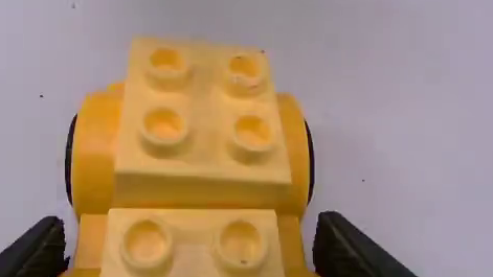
**Question:** For this frame, decide whether the end effector is aligned with the yellow taxi at (201, 120) to within 0.8in. Write 1 for yes and 0 for no.
**Answer:** 0

**Question:** How far into the scene is the yellow taxi at (201, 120), counting from the camera?
**Answer:** Approximately 3.3in.

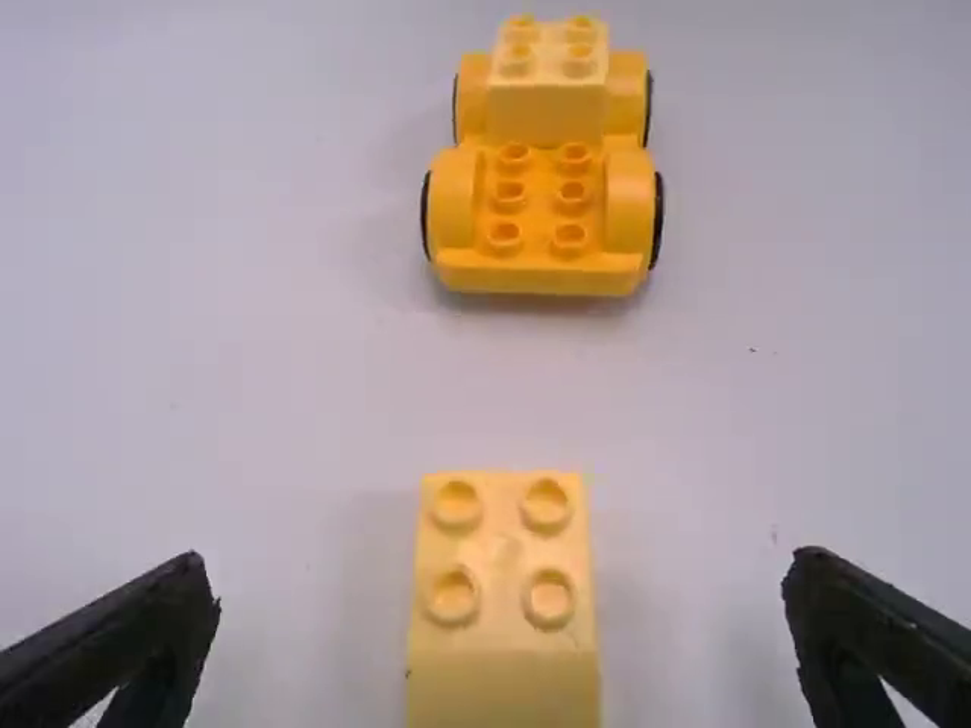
**Question:** How far into the scene is the small yellow block at (501, 668), counting from the camera?
**Answer:** Approximately 3.7in.

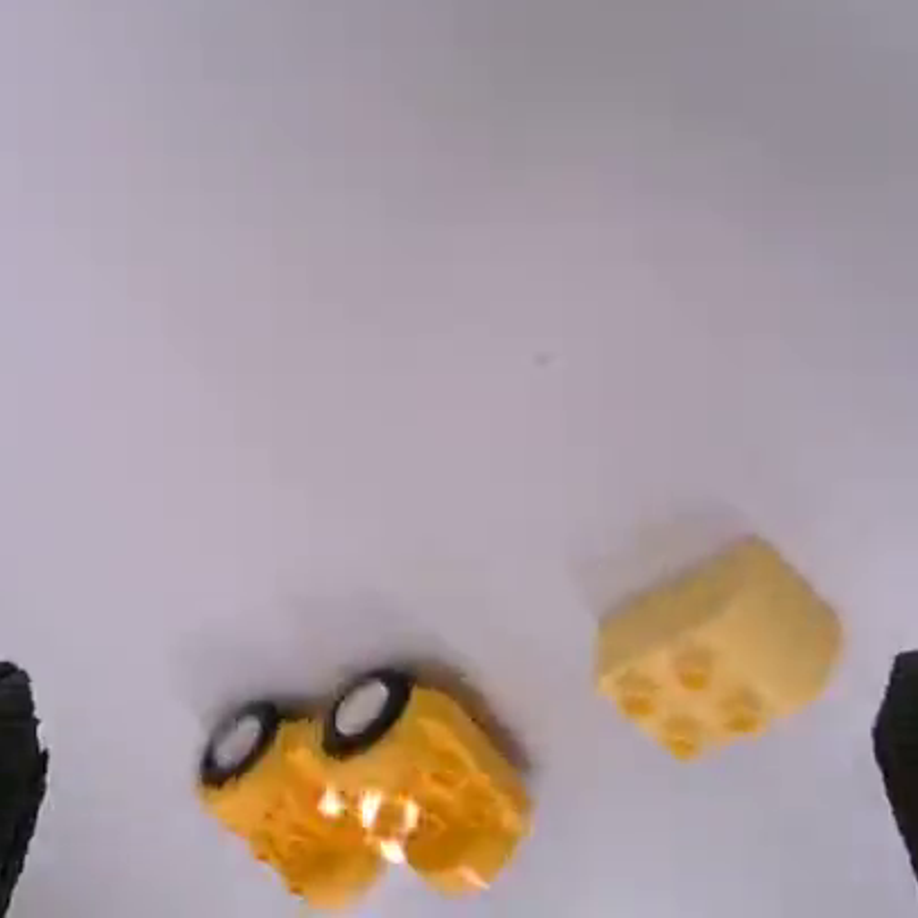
**Question:** How far into the scene is the yellow block at (719, 649), counting from the camera?
**Answer:** Approximately 7.6in.

